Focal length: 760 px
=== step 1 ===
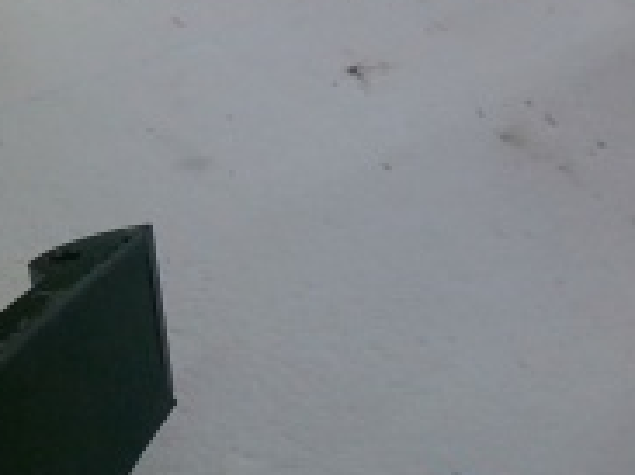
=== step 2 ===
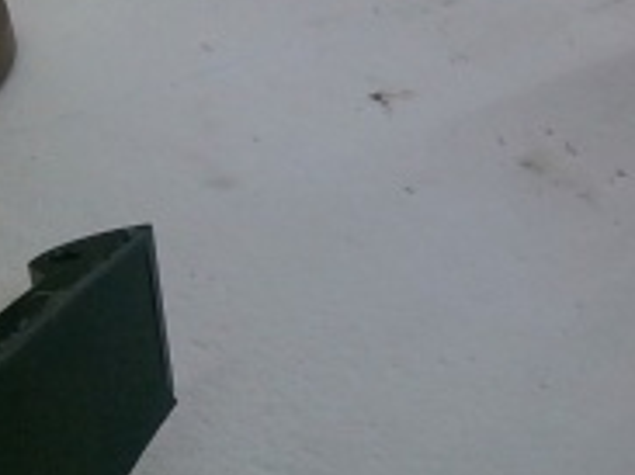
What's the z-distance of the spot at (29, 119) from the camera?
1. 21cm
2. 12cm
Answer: 1
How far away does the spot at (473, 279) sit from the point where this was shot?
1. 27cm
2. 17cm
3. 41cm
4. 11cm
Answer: 2
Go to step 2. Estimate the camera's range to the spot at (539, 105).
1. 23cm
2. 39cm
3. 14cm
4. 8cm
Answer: 1
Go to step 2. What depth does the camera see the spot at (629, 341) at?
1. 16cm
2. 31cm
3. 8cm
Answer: 1
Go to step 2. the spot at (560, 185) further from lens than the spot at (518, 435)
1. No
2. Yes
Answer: 2
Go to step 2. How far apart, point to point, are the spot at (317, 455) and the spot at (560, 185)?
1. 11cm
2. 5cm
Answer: 1
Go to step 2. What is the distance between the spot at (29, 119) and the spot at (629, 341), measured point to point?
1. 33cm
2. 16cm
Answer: 2
